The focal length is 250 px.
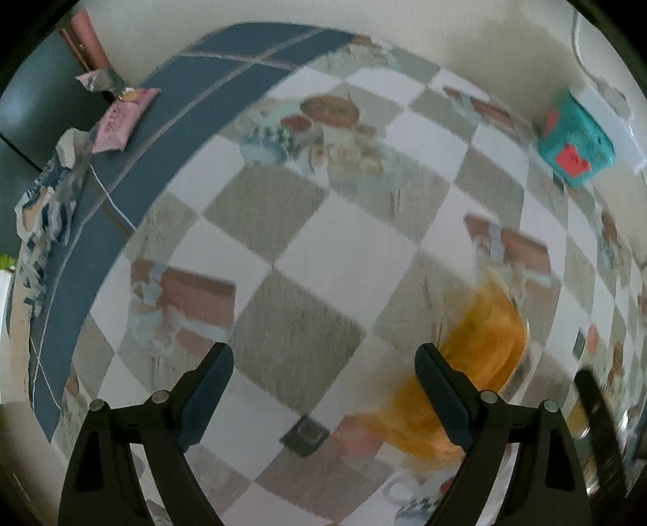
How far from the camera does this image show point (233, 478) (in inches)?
4.46

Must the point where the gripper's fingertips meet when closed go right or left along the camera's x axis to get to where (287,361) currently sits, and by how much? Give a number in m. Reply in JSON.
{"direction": "left", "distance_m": 0.019}

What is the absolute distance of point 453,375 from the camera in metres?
0.080

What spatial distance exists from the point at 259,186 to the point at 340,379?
13.2 cm

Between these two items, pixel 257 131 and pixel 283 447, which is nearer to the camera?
pixel 283 447

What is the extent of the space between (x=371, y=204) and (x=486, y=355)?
4.65 inches

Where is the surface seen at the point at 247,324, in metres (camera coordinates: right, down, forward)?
(-0.043, 0.026, 0.137)

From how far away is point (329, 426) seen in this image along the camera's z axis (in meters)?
0.123

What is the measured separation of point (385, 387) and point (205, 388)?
0.315ft

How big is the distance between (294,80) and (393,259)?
20.2 cm

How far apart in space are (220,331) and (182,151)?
155 mm

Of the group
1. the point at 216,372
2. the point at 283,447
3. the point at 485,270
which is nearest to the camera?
the point at 216,372

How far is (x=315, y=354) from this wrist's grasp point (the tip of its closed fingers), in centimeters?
0.8

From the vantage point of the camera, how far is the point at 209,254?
146 mm

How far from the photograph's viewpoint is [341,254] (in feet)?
0.478

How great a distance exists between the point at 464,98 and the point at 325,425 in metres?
0.328

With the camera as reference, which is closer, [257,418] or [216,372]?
[216,372]

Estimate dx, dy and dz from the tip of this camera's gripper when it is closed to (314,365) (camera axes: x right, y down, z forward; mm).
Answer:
(-4, 13, 1)

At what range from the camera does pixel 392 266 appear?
0.472ft

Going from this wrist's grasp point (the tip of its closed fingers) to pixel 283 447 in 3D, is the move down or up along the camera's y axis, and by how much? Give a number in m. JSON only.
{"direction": "down", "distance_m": 0.064}

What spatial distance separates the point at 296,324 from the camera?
5.38 inches

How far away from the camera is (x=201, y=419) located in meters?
0.070

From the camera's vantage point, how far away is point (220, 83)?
19.3cm

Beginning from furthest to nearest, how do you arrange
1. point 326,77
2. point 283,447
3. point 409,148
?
point 326,77 → point 409,148 → point 283,447

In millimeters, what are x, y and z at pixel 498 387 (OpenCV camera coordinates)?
(106, 66, 111)

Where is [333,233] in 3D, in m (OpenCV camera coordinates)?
(0.007, -0.027, 0.149)
